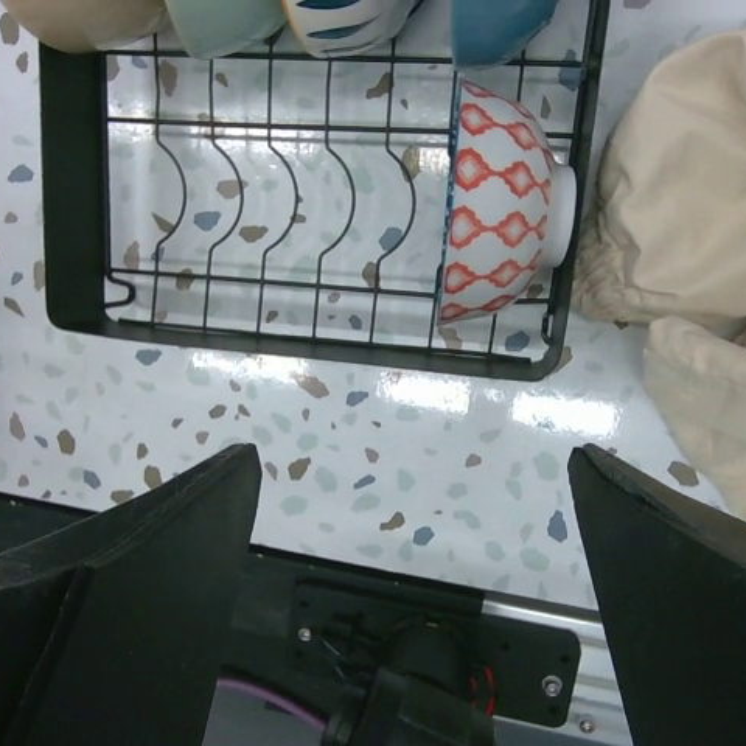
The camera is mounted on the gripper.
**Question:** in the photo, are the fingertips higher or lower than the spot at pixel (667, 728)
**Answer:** Higher

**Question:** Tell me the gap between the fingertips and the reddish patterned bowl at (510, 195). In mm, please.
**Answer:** 145 mm

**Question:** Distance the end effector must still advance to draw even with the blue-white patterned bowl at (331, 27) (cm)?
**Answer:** 21.8 cm

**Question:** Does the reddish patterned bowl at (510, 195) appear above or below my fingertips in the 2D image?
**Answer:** Above

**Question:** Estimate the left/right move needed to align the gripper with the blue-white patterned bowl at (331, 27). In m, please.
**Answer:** Left: 0.038 m

